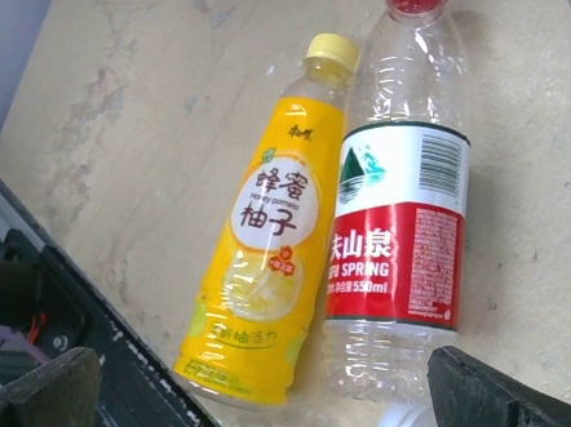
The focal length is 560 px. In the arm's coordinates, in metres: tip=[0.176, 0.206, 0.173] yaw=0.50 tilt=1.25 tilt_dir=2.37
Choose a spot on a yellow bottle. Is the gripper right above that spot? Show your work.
Yellow bottle: at (259, 239)
Where the gripper would land: (488, 391)
Offset right in the image ≈ -0.088 m
Offset up in the image ≈ 0.081 m
Image right, in the arm's axes = (cos(yaw), sin(yaw)) = (cos(0.50), sin(0.50)) = (0.878, 0.479)
Image up, in the arm's axes = (-sin(yaw), cos(yaw)) = (-0.479, 0.878)
Move = offset right × image right + offset up × image up = -0.088 × (0.878, 0.479) + 0.081 × (-0.479, 0.878) = (-0.116, 0.029) m
New position = tip + move = (0.176, 0.206) + (-0.116, 0.029) = (0.060, 0.235) m
Distance to move = √((-0.116)² + 0.029²) = 0.120 m
Lined up (within 0.02 m)? 0.120 ≥ 0.02, so no
